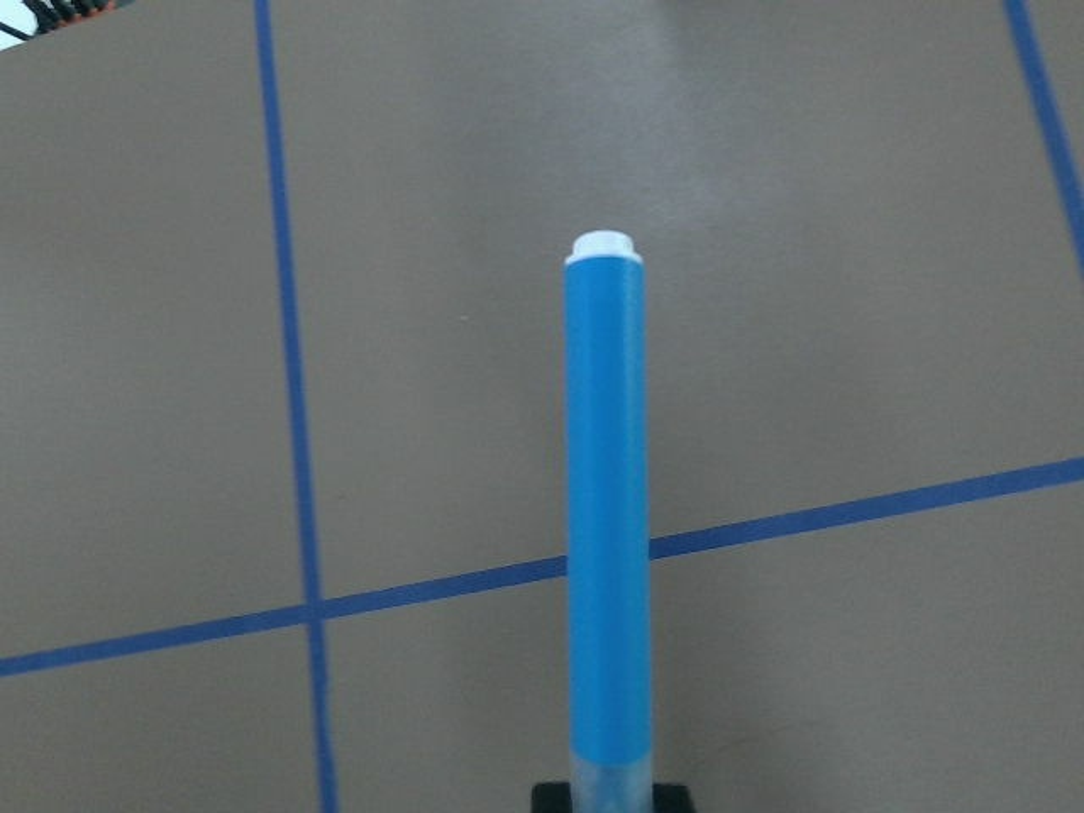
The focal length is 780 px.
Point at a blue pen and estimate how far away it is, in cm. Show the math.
Position in the image: (603, 270)
Edge pixels: (570, 523), (646, 522)
Size in pixels = sqrt((646 - 570)**2 + (523 - 522)**2) = 76 px
True size ~ 1.4 cm
Depth = focal length * true size / size in pixels = 780 * 1.4 / 76 = 14.4 cm
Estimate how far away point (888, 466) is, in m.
0.370
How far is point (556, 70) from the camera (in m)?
0.437
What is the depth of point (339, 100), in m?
0.463
